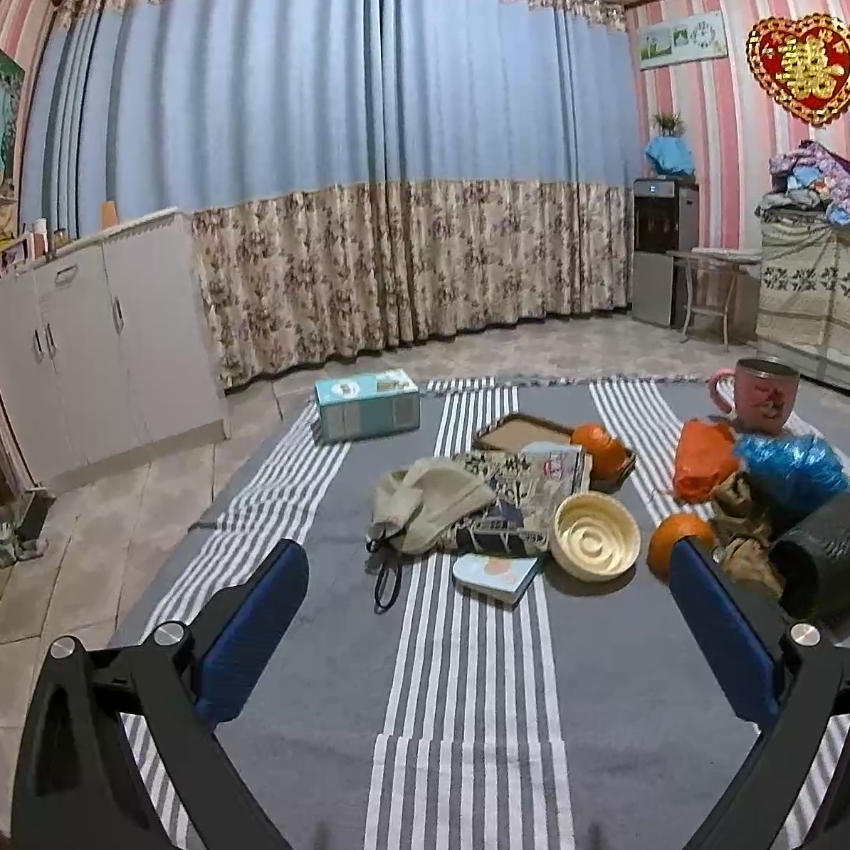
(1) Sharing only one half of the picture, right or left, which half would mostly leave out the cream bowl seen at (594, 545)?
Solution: Left
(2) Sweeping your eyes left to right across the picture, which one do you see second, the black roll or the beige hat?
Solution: The black roll
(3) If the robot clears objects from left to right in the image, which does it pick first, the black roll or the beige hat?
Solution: The beige hat
